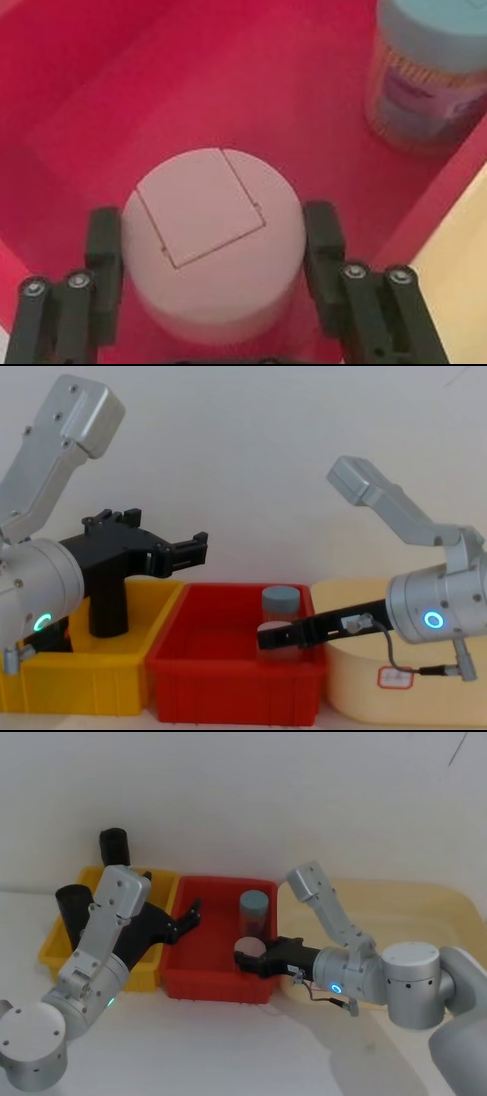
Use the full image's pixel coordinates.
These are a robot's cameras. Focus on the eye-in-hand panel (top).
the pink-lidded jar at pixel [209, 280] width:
4.3 cm
